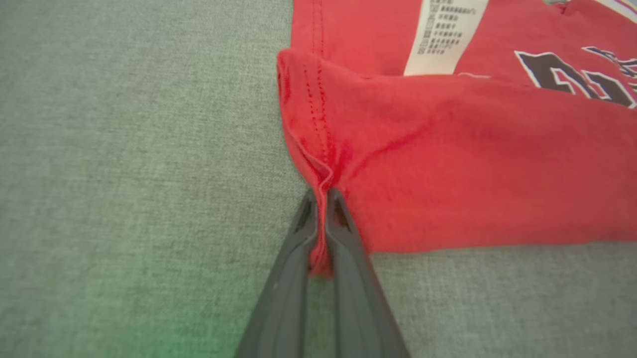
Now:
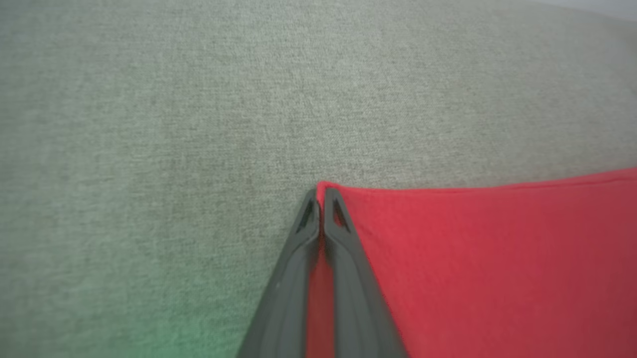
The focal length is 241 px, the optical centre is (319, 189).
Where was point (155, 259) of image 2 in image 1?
[232, 18]
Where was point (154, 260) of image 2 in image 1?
[231, 18]
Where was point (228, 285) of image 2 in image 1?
[272, 35]
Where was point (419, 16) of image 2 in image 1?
out of view
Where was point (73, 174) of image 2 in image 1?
out of view
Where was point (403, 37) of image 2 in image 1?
out of view
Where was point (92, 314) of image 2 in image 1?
[189, 30]
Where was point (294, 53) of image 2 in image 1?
out of view
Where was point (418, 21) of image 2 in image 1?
out of view
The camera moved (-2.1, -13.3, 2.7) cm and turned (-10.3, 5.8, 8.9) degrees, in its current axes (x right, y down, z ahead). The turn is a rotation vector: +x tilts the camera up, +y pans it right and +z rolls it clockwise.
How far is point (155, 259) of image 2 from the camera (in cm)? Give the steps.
In image 1: (232, 18)
Lens distortion: small
Without the rotation = (232, 18) rotated by (10.3, -5.8, -8.9) degrees = (150, -48)
Shift in y = -48 − 259 = -307 px
Pixels from centre = -48 − 189 = -237 px
Depth = (focal length × move down − pixels from centre × move ahead) / shift = (241 × (-13.3) − (-237) × 2.7) / (-307) = (-3205.3 − (-639.9)) / (-307) = -2565.4 / (-307) = 8.4 cm
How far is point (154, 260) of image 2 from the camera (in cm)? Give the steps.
In image 1: (231, 18)
Lens distortion: small
Without the rotation = (231, 18) rotated by (10.3, -5.8, -8.9) degrees = (149, -47)
Shift in y = -47 − 260 = -307 px
Pixels from centre = -47 − 189 = -236 px
Depth = (focal length × move down − pixels from centre × move ahead) / shift = (241 × (-13.3) − (-236) × 2.7) / (-307) = (-3205.3 − (-637.2)) / (-307) = -2568.1 / (-307) = 8.4 cm
